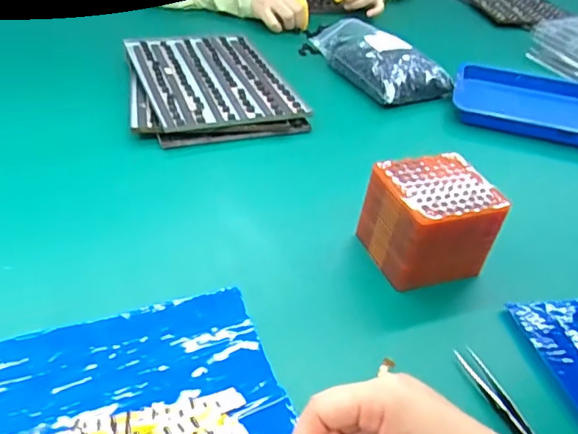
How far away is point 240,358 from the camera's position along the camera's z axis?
1.282 ft

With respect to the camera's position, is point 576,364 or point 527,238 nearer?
point 576,364

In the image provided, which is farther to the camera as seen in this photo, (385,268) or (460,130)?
(460,130)

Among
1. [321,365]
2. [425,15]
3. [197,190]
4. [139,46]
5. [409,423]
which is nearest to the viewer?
[409,423]

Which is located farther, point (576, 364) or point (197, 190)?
point (197, 190)

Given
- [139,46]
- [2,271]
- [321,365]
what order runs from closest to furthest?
[321,365] < [2,271] < [139,46]

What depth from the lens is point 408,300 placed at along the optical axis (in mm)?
470

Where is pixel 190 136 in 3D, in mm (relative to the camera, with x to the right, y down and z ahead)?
(-110, -90, 602)

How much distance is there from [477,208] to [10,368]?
0.364 metres

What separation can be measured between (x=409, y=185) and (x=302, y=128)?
23.6 cm

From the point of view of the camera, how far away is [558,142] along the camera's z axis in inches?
28.23

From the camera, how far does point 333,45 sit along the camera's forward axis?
2.542ft

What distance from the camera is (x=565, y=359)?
16.11 inches

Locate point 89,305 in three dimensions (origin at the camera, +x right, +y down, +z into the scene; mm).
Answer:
(-153, 67, 413)

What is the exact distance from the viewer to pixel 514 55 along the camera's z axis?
0.936m

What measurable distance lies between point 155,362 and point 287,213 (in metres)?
0.204

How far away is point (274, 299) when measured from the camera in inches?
17.10

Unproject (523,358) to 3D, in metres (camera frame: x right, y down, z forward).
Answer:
(0.183, 0.111, 0.423)

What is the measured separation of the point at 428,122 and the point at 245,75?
0.246 m

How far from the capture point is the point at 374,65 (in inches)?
28.04

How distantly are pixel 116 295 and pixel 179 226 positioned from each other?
0.302ft

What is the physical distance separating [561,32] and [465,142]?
322 millimetres

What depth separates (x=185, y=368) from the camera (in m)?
0.380
